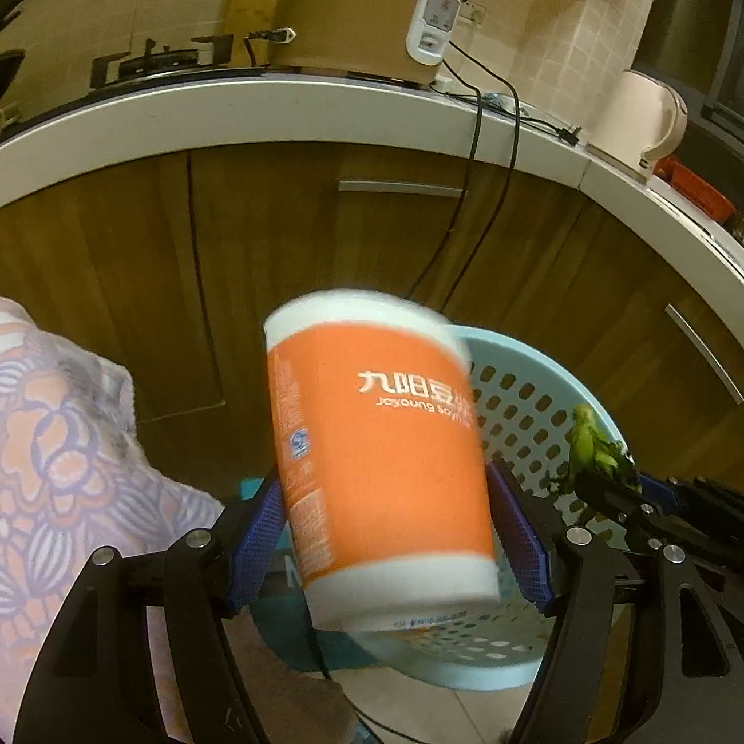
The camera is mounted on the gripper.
Edge to edge, how wide is the orange paper cup at <379, 453>?
0.063 m
Which of the two, the light blue perforated basket at <525, 396> or the kettle at <640, 127>, is further from the camera?
the kettle
So how far away from us is the orange paper cup at <379, 453> in this picture?
0.090 m
